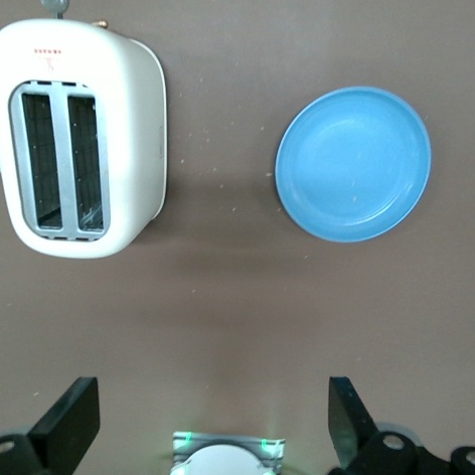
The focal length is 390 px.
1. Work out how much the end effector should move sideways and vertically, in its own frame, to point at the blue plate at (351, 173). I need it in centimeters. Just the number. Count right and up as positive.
(15.9, 11.6)
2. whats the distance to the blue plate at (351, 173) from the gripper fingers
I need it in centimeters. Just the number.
41.7
